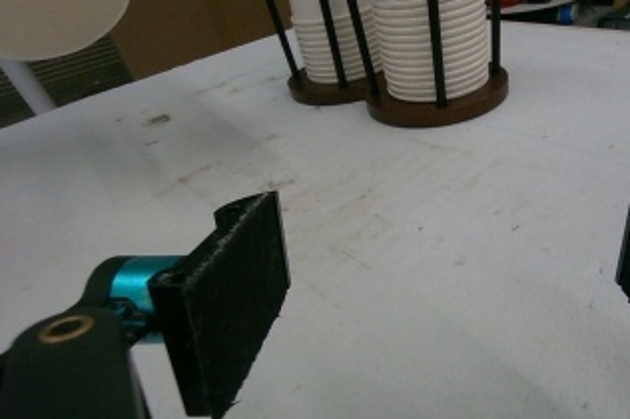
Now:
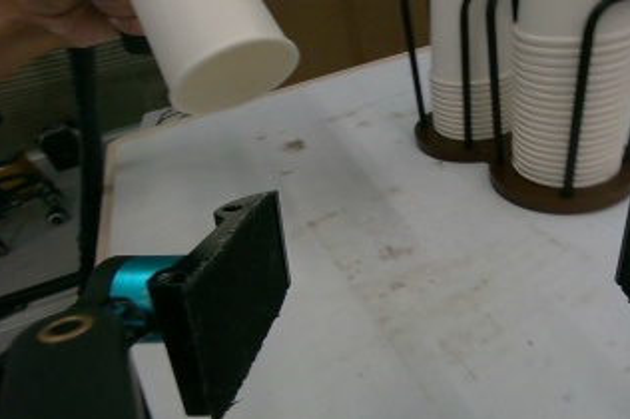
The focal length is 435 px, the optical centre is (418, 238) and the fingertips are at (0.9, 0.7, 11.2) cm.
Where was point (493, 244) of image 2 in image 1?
[376, 160]
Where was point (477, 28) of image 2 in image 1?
out of view
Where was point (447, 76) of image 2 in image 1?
[307, 15]
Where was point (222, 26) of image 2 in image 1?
out of view
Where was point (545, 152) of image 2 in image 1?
[413, 72]
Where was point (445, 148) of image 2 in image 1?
[320, 92]
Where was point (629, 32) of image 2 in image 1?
out of view
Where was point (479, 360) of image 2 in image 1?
[370, 252]
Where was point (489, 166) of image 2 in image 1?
[367, 101]
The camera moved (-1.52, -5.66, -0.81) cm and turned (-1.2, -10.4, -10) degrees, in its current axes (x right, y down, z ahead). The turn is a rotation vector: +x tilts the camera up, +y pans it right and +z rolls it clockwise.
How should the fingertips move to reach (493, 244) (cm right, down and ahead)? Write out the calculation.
In image 1: (376, 160)
Lens distortion: small
Without the rotation = (376, 160) rotated by (1.2, 10.4, 10) degrees = (470, 151)
Disparity in y = 151 − 244 = -93 px
Pixels from centre = 151 − 238 = -87 px
Depth = (focal length × move down − pixels from centre × move ahead) ÷ disparity = (435 × (-5.66) − (-87) × (-0.81)) ÷ (-93) = (-2462.1 − 70.47) ÷ (-93) = -2532.57 ÷ (-93) = 27.2 cm
Right of the camera = (x − centre x) × depth ÷ focal length = (493 − 418) × 27.2 ÷ 435 = 4.7 cm
Down from the camera = (y − centre y) × depth ÷ focal length = (244 − 238) × 27.2 ÷ 435 = 0.4 cm
Offset = (right, down, depth) − fingertips = (4.7, 0.4, 27.2) − (0.9, 0.7, 11.2) = (3.8, -0.3, 16.0) cm
Would closing now pinch that exact spot? no
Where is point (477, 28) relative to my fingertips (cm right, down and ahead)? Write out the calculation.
In image 1: out of view, so can't triangulate
Depth by eye ≈ 30.9 cm
Right of the camera = (x − centre x) × depth ÷ focal length = (477 − 418) × 30.9 ÷ 435 = 4.2 cm
Down from the camera = (y − centre y) × depth ÷ focal length = (28 − 238) × 30.9 ÷ 435 = -14.9 cm
Offset = (right, down, depth) − fingertips = (4.2, -14.9, 30.9) − (0.9, 0.7, 11.2) = (3.3, -15.6, 19.7) cm
Would closing now pinch that exact spot? no
